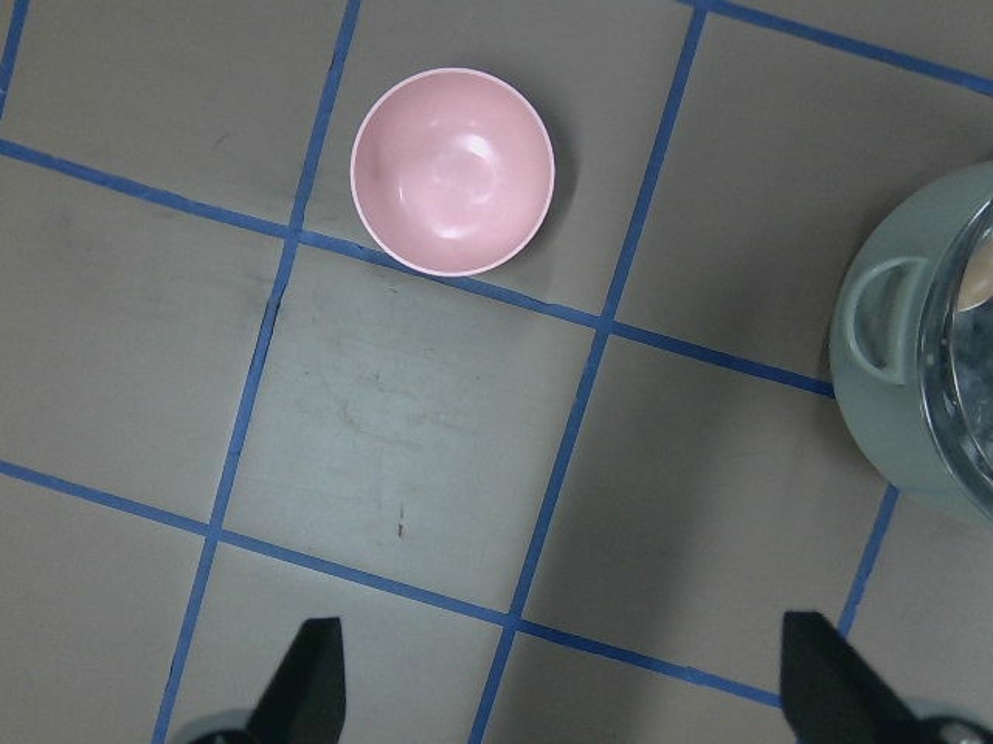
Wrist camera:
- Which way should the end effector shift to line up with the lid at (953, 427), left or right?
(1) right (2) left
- (1) right
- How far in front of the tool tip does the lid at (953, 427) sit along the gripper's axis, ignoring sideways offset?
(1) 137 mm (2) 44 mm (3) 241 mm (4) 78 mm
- (3) 241 mm
